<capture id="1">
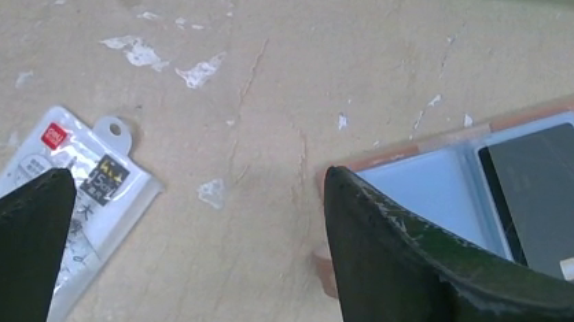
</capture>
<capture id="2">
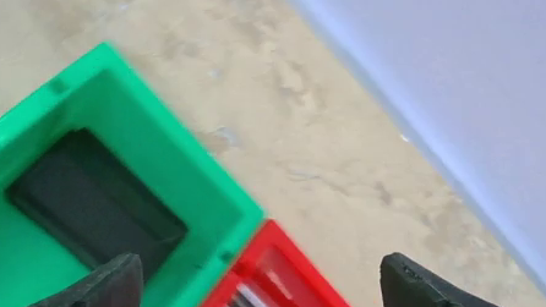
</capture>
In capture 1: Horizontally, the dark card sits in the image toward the right.
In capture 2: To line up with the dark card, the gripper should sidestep left.
